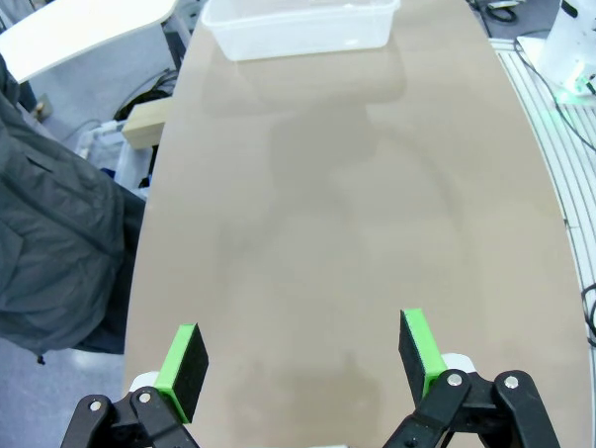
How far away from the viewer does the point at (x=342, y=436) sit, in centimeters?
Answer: Approximately 34 centimeters.
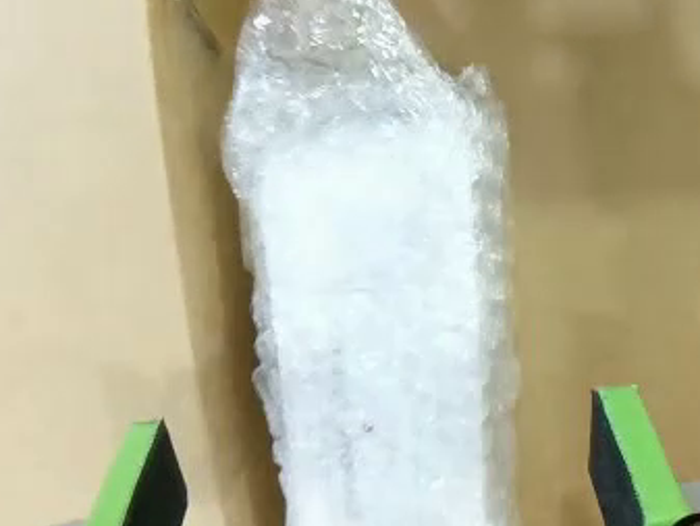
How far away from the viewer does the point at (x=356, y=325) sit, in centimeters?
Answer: Approximately 16 centimeters.
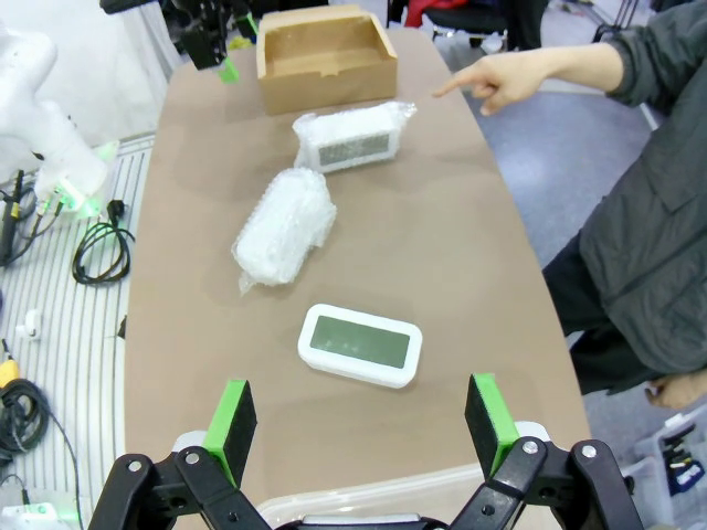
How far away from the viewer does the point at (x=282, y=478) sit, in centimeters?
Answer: Approximately 42 centimeters.
